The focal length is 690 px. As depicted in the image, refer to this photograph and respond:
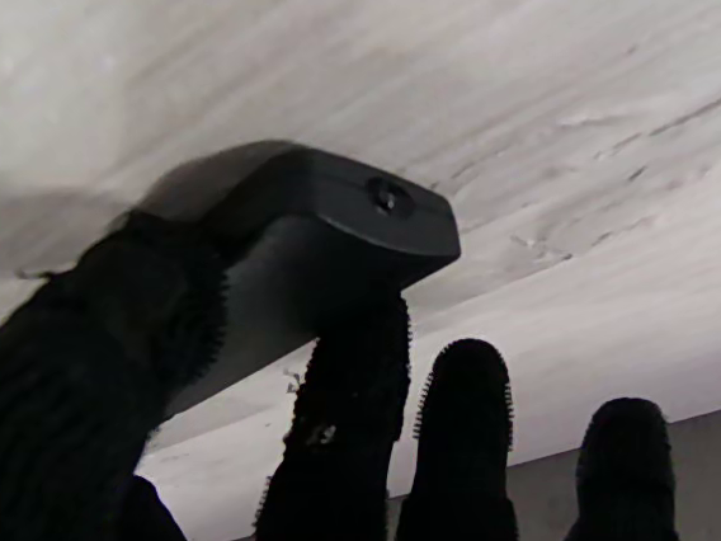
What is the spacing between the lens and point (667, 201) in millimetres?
132

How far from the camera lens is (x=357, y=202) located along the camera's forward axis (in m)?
0.102

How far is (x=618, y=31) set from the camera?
87 mm

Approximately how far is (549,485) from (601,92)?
43.9 cm

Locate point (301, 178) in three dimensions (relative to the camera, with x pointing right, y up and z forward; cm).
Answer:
(-0.8, 1.3, 9.7)

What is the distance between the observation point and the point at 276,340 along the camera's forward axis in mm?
130

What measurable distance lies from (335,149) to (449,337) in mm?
93

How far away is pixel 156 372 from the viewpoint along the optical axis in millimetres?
78

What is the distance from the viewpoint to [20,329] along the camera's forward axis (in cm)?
6.7

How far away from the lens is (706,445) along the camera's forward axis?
439 mm

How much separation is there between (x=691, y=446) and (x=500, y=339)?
0.324 meters

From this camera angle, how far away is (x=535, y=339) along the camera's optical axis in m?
0.200

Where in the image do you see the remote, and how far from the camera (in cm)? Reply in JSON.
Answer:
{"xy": [305, 224], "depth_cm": 9.7}

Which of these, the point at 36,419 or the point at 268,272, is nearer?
the point at 36,419

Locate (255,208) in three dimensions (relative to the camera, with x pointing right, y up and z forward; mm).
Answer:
(-14, 9, 100)

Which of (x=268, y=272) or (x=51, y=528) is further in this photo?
(x=268, y=272)

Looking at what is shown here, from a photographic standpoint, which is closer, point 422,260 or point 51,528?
point 51,528

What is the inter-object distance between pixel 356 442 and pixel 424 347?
7.1 centimetres
